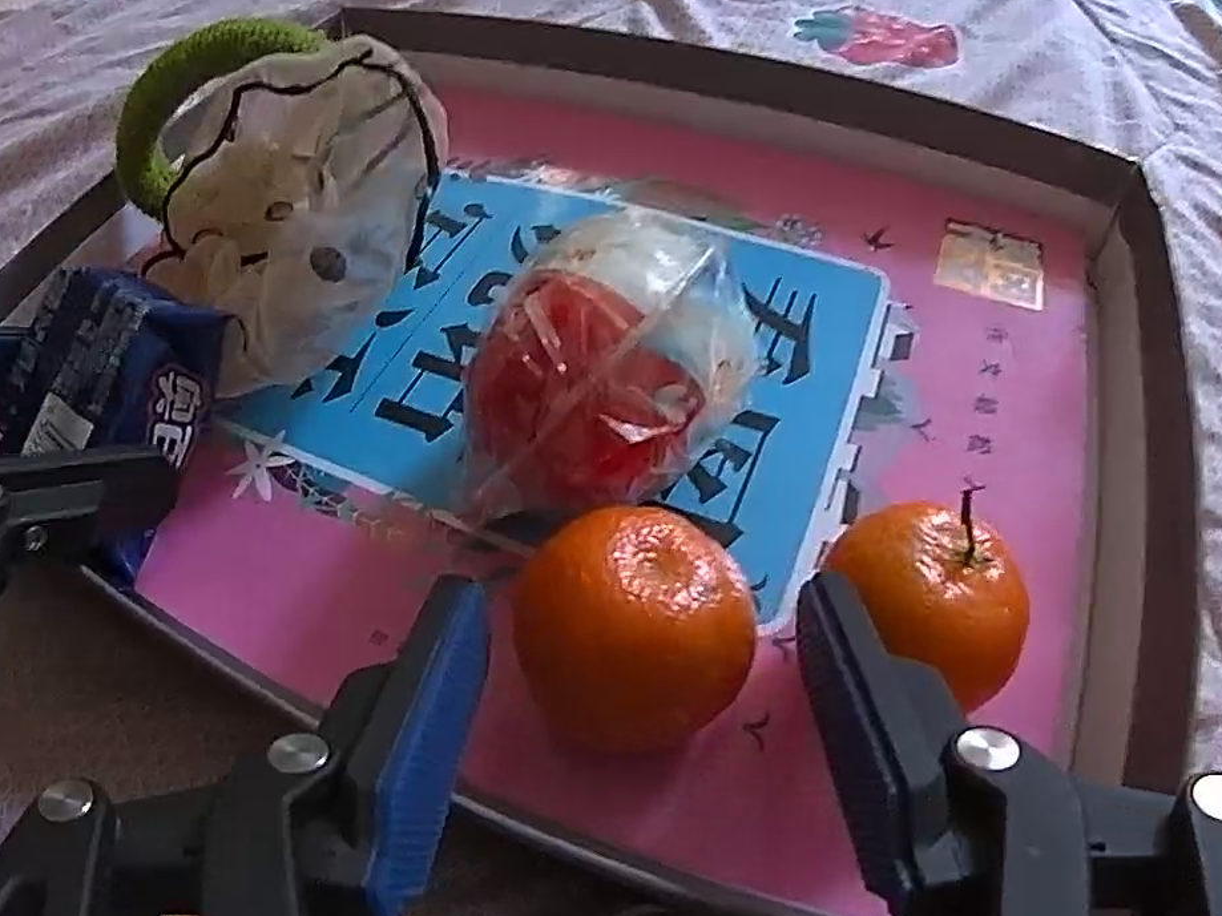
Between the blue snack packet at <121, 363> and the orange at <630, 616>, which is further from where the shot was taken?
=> the blue snack packet
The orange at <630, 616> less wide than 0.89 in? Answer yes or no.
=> no
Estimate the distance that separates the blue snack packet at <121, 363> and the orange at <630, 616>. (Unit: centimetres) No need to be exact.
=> 12 cm
